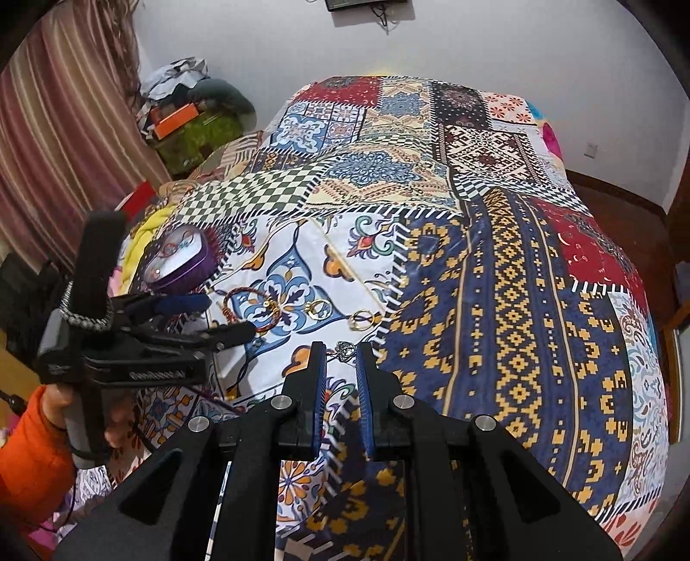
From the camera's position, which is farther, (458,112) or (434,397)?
(458,112)

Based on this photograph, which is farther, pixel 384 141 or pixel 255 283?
pixel 384 141

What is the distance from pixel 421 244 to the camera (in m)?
0.220

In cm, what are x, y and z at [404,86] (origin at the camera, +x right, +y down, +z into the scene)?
(18.7, -54.3, 56.3)

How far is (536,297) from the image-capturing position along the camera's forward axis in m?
0.137

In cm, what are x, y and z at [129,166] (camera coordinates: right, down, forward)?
(-139.0, -80.1, 125.3)

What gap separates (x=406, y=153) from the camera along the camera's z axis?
382 millimetres

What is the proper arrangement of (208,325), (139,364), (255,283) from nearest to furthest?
(139,364)
(208,325)
(255,283)

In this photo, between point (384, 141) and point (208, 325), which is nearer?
point (208, 325)

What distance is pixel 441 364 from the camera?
132 mm

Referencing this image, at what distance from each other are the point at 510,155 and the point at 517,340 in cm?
48.8

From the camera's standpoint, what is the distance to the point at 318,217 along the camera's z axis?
262 mm

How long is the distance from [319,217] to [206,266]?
139 millimetres

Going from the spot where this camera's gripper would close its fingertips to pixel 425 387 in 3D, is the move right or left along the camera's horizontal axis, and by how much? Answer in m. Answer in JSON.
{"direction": "right", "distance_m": 0.045}

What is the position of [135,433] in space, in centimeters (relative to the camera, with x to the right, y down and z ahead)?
(-19.2, 14.1, 17.0)

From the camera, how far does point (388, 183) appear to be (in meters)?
0.295

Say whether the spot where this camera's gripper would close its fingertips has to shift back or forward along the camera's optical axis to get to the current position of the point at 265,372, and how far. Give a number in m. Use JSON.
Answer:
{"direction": "forward", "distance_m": 0.067}

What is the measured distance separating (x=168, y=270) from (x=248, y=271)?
0.359 feet

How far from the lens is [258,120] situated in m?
1.515

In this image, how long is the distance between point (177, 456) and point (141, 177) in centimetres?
198.4

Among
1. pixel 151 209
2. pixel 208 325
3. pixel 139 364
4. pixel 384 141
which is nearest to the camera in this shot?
pixel 139 364

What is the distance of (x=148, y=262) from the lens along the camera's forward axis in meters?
0.352

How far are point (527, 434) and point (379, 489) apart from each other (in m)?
0.071

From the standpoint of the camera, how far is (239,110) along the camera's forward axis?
140.5 centimetres

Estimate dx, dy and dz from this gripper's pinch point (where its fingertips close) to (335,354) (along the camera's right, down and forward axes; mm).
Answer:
(-2, 16, 70)

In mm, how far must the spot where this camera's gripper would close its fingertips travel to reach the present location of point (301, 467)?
84

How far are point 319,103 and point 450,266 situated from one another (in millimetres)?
616
